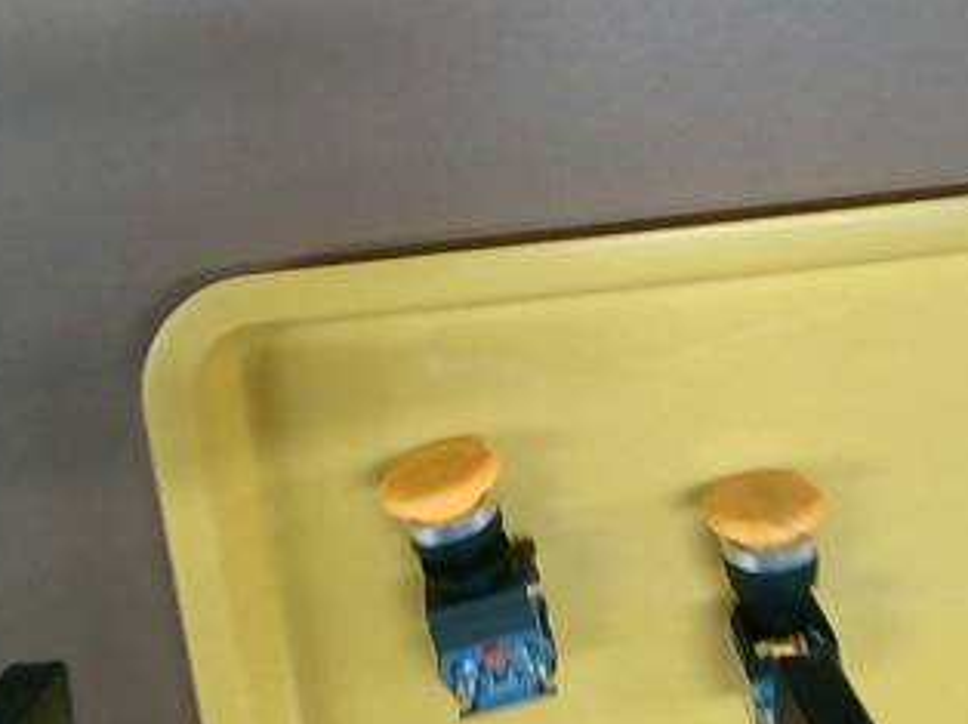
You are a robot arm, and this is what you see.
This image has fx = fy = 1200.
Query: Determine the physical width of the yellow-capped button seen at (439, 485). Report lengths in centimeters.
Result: 3.5 centimeters
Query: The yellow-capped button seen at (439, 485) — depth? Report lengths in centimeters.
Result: 35.9 centimeters
